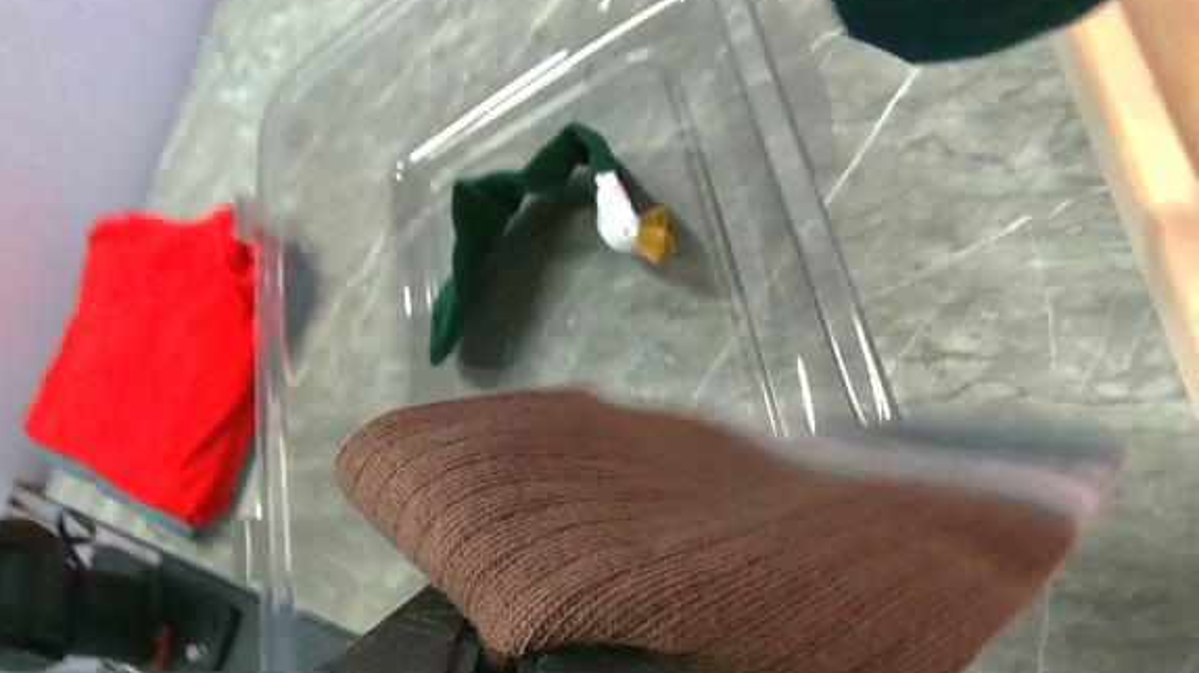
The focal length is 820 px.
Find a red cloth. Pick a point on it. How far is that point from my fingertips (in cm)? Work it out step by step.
Where the fingertips would meet: at (517, 534), depth ≈ 14.9 cm
Red cloth: at (147, 404), depth ≈ 61.3 cm
Forward = object depth - fingertip depth = 61.3 - 14.9 = 46.4 cm
Right of the fingertips ≈ -29.5 cm
Down from the fingertips ≈ -4.0 cm
Total distance = sqrt(forward^2 + right^2 + down^2) = sqrt(46.4^2 + (-29.5)^2 + (-4.0)^2) = 55.1 cm
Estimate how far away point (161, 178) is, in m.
0.792
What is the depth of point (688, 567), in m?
0.100
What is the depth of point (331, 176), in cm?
63.1
